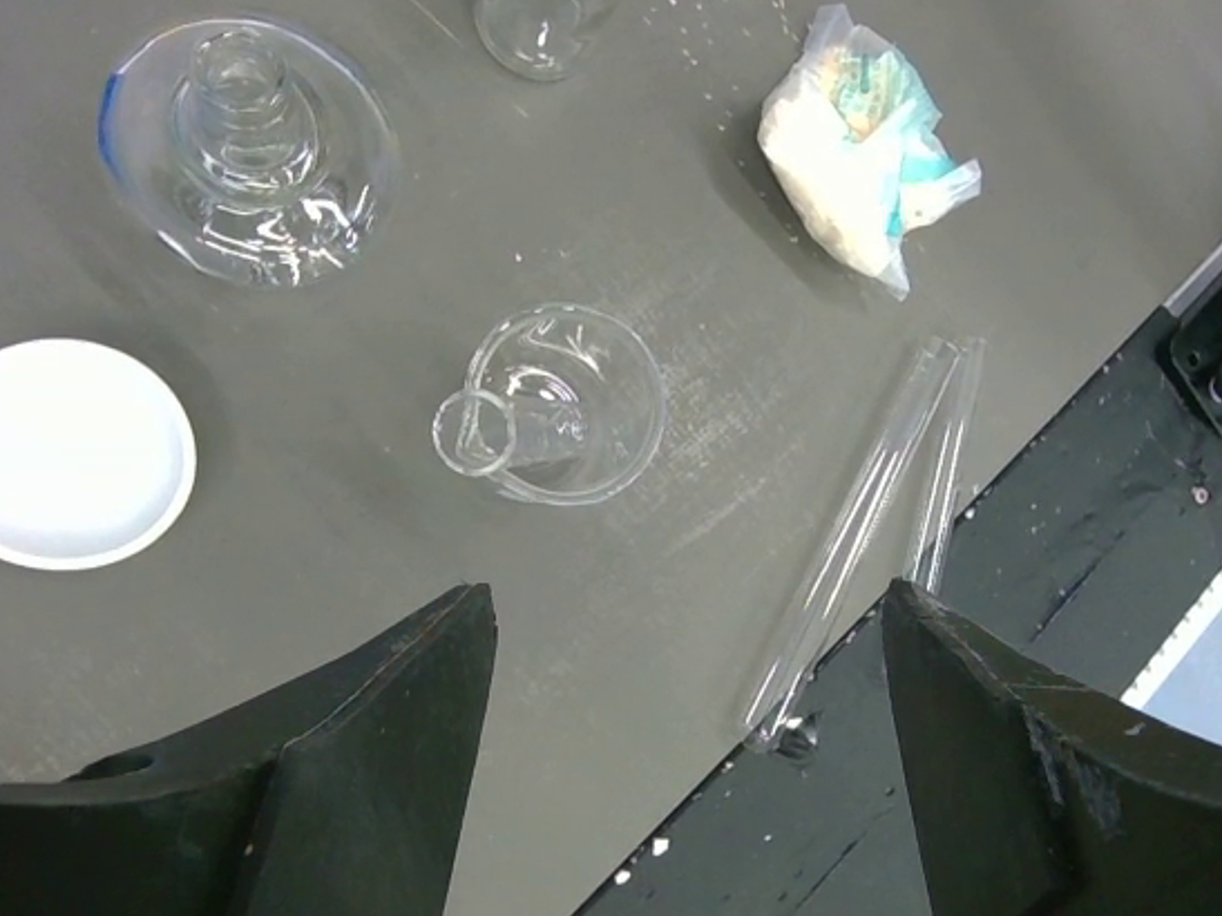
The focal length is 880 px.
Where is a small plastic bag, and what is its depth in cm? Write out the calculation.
Location: (863, 168)
Endpoints: (809, 228), (917, 75)
Size in the image = sqrt((917 - 809)^2 + (228 - 75)^2) = 187 px
Actual size ≈ 7.1 cm
Distance = focal length * actual size / size in the image = 880 * 7.1 / 187 = 33.4 cm
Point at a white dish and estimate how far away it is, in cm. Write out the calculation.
Location: (74, 447)
Endpoints: (74, 340), (74, 568)
Size in the image = 568 - 340 = 228 px
Actual size ≈ 6.5 cm
Distance = focal length * actual size / size in the image = 880 * 6.5 / 228 = 25.1 cm
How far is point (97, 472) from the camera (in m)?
0.253
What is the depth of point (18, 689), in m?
0.259
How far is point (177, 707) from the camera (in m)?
0.272
